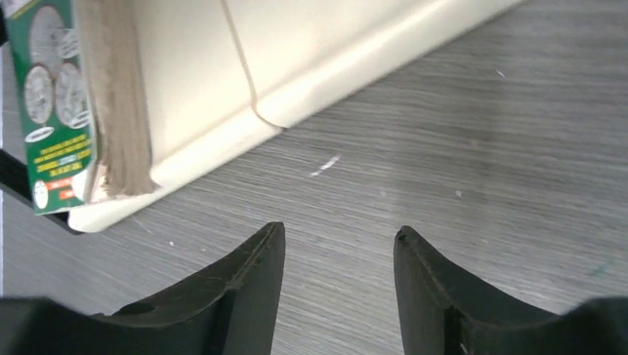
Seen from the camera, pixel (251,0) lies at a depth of 25cm.
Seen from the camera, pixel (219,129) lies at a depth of 27cm.
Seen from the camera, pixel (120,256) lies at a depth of 39cm.
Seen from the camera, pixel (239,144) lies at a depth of 27cm.
